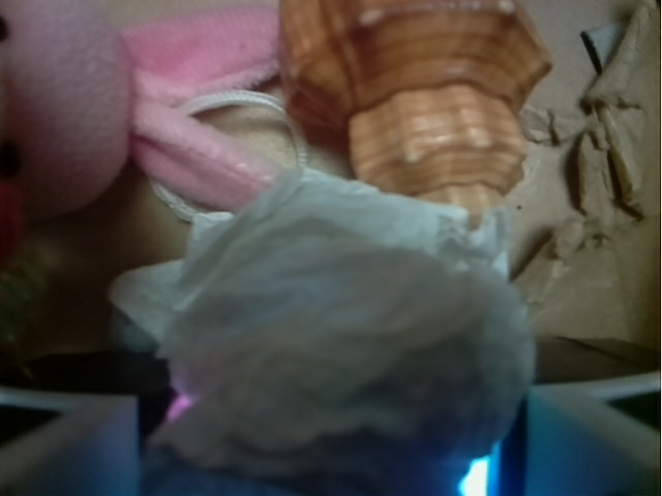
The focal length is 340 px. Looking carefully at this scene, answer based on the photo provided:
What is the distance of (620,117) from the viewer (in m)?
0.058

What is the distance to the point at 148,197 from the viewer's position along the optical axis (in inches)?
2.46

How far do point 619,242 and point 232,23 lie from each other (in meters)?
0.080

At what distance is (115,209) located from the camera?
0.206ft

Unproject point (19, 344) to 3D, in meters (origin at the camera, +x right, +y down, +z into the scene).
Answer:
(-0.061, 0.019, 0.065)

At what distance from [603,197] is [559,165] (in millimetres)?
10

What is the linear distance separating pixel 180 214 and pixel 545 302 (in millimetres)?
70

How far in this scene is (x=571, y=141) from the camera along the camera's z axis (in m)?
0.061

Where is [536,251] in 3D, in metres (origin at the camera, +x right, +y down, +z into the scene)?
(0.042, 0.000, 0.063)

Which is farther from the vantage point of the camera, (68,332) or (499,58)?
(68,332)

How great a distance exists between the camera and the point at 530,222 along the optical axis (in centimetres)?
6.3

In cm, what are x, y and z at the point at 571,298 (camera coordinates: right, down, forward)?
(4.9, 0.9, 6.2)

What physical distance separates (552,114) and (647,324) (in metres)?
0.047

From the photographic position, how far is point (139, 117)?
0.166 feet

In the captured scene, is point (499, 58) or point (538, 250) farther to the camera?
point (538, 250)

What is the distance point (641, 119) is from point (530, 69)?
43mm

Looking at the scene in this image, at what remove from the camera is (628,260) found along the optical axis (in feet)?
0.200

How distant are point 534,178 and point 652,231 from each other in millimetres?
28

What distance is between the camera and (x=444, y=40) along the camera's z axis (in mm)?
35

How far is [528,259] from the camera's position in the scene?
0.063 m
